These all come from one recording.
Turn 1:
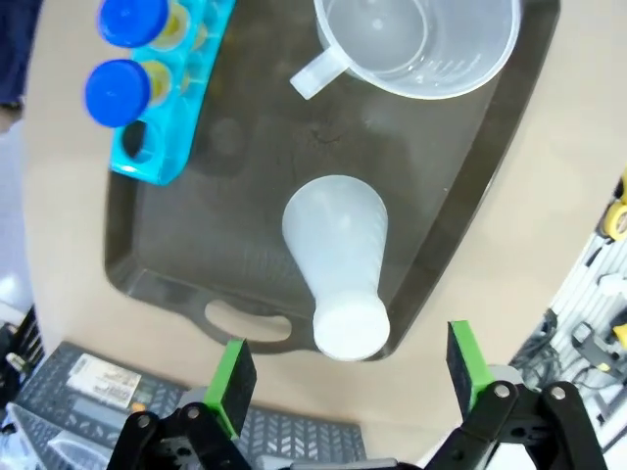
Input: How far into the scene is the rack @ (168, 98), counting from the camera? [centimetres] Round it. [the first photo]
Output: The camera is 19 cm from the rack @ (168, 98).
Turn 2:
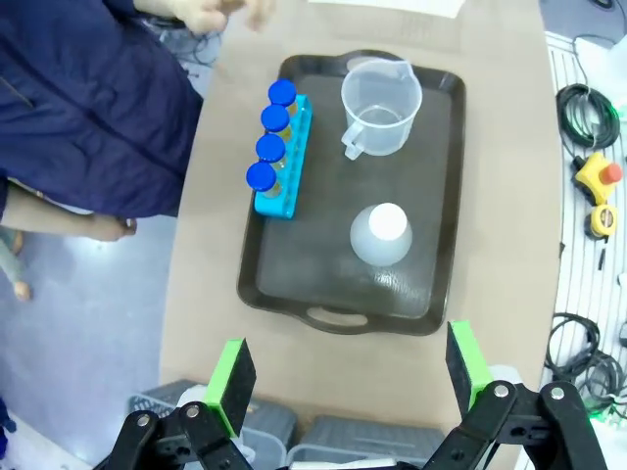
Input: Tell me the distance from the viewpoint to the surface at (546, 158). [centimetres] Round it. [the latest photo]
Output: The camera is 47 cm from the surface at (546, 158).
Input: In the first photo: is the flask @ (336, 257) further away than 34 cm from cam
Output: no
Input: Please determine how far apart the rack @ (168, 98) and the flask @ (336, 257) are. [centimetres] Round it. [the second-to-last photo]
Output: Roughly 14 cm in a straight line.
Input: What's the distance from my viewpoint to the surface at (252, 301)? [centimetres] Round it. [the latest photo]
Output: Roughly 49 cm.
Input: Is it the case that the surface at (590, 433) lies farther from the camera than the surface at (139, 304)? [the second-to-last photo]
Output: no
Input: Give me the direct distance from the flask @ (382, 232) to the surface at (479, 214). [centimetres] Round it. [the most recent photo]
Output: I get 22 cm.
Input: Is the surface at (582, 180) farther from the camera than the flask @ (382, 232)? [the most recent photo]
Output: yes
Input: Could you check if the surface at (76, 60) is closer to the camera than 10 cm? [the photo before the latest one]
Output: no
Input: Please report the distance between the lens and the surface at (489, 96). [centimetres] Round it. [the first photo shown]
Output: Estimated at 25 cm.
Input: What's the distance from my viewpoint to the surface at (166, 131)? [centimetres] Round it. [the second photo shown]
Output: Maybe 57 cm.
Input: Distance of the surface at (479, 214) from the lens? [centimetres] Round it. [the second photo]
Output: Estimated at 48 cm.
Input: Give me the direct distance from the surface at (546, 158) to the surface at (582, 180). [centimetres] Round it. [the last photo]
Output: I'd say 17 cm.
